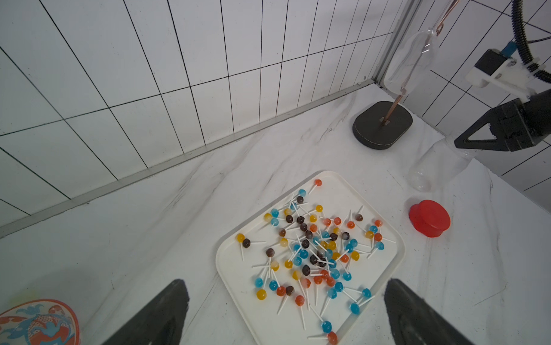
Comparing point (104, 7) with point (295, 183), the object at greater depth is point (295, 183).
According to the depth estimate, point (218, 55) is 373 mm from the camera.
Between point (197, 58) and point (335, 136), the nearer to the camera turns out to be point (197, 58).
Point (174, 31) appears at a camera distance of 313 mm.
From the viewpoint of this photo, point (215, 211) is 389 mm away.
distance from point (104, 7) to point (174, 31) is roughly 80 mm
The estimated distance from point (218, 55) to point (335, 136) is 329 mm.
